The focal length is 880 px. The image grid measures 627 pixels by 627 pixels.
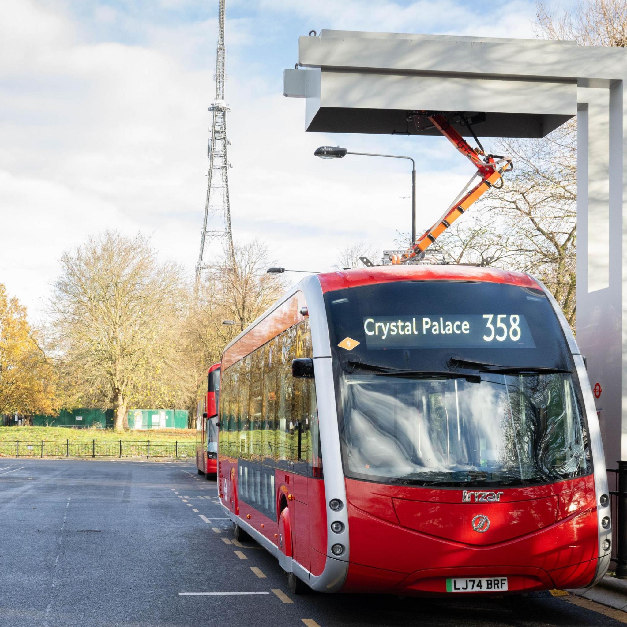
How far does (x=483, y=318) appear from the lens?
7.97 meters

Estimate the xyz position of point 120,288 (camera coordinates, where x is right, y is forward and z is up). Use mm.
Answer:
(-12342, 56000, 1615)

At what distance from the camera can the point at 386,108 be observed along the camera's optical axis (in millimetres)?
11586

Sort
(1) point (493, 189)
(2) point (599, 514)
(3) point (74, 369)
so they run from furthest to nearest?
(3) point (74, 369) > (1) point (493, 189) > (2) point (599, 514)

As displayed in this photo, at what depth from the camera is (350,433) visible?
755cm

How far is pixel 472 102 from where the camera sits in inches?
462

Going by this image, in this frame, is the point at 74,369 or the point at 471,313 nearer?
the point at 471,313

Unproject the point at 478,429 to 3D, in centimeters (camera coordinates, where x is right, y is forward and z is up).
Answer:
(141, 752, -99)

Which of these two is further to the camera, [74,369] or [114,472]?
[74,369]

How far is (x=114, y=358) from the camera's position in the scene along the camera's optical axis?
56.9 metres

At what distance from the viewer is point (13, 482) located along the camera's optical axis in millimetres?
28531

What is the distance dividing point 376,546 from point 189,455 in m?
45.2

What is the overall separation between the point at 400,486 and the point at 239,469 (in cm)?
673

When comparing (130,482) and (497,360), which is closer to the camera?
(497,360)

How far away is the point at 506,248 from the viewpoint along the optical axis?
74.4 feet

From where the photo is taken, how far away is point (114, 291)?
56094 mm

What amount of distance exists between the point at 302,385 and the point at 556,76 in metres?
6.00

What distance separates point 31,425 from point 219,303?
30.9 m

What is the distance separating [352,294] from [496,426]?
5.85 ft

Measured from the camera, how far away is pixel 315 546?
25.1 feet

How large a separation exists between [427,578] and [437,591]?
0.15 metres

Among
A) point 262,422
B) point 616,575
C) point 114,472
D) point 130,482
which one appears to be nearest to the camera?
point 616,575

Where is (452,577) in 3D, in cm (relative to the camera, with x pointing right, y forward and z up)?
(116, 728, -220)
